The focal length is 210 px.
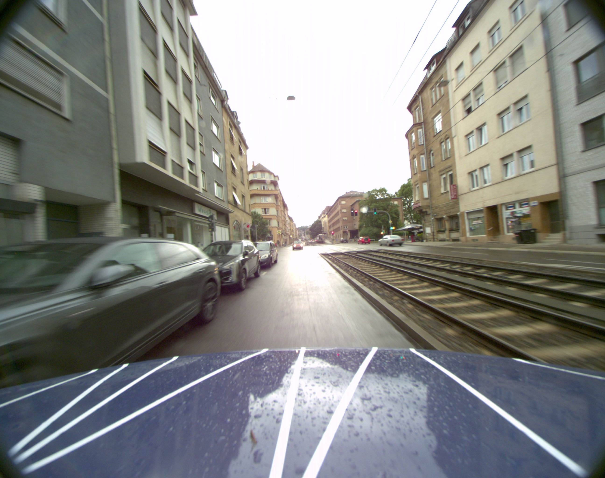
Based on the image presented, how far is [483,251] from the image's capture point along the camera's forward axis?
15227 millimetres

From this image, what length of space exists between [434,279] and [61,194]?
11798 millimetres

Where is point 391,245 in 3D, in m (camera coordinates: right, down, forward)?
(11.08, 0.54, 26.84)

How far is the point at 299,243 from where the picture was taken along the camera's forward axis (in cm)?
3446

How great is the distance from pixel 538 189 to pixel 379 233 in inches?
1743

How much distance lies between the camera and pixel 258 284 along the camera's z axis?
8479 mm

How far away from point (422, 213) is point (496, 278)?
23.7m

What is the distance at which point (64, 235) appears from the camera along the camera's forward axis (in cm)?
729

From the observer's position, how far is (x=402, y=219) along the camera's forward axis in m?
71.0

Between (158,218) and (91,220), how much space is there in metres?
3.49

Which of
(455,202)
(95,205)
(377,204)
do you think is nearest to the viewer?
(95,205)

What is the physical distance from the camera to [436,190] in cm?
2504

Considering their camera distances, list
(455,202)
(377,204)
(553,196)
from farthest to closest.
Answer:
(377,204), (455,202), (553,196)

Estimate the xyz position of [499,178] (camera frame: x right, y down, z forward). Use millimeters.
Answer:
(15777, -5046, 17104)

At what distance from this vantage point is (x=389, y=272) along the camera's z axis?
9760 millimetres

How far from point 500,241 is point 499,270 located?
12.8m

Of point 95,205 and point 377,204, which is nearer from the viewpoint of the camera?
point 95,205

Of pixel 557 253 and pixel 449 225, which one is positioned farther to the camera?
pixel 449 225

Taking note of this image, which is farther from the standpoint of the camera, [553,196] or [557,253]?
[553,196]

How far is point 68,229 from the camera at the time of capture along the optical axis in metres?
7.39

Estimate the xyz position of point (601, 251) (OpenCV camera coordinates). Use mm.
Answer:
(14691, 469, 10465)

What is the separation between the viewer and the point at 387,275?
9.14 metres

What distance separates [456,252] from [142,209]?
1922cm
